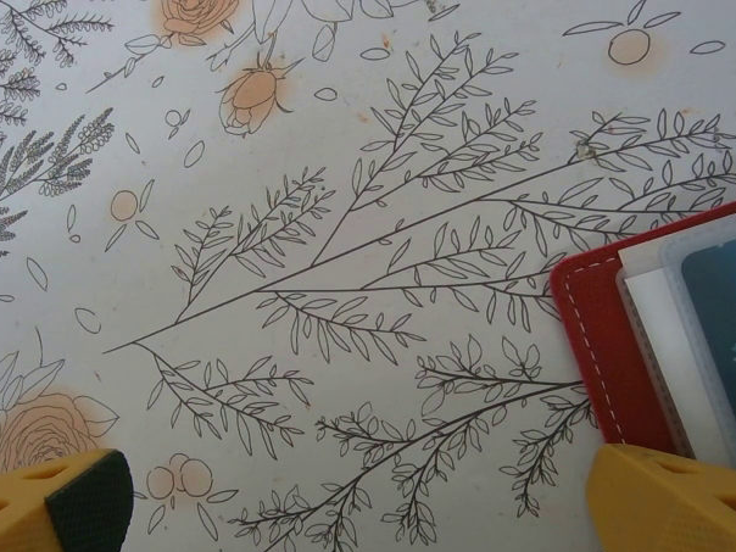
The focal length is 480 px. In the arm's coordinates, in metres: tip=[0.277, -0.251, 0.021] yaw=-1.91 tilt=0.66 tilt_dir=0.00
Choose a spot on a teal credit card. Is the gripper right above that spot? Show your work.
Teal credit card: pixel (714, 305)
Where the gripper would land: (376, 458)
Error right in the picture ≈ 0.066 m
Error up in the picture ≈ 0.030 m
Picture right, in the arm's axes = (cos(yaw), sin(yaw)) = (cos(-1.91), sin(-1.91)) = (-0.333, -0.943)
Picture up, in the arm's axes = (-sin(yaw), cos(yaw)) = (0.943, -0.333)
Move = error right × picture right + error up × picture up = 0.066 × (-0.333, -0.943) + 0.030 × (0.943, -0.333) = (0.006, -0.072) m
Goal = tip + move = (0.277, -0.251) + (0.006, -0.072) = (0.283, -0.323) m
Distance to move = √(0.006² + (-0.072)²) = 0.072 m
Lined up (within 0.02 m)? 0.072 ≥ 0.02, so no
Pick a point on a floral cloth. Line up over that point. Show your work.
Floral cloth: pixel (330, 244)
Where the gripper would land: (376, 458)
Error right in the picture ≈ -0.009 m
Error up in the picture ≈ 0.051 m
Picture right, in the arm's axes = (cos(yaw), sin(yaw)) = (cos(-1.91), sin(-1.91)) = (-0.333, -0.943)
Picture up, in the arm's axes = (-sin(yaw), cos(yaw)) = (0.943, -0.333)
Move = error right × picture right + error up × picture up = -0.009 × (-0.333, -0.943) + 0.051 × (0.943, -0.333) = (0.051, -0.008) m
Goal = tip + move = (0.277, -0.251) + (0.051, -0.008) = (0.328, -0.259) m
Distance to move = √(0.051² + (-0.008)²) = 0.052 m
Lined up before the move (within 0.02 m)? 0.052 ≥ 0.02, so no
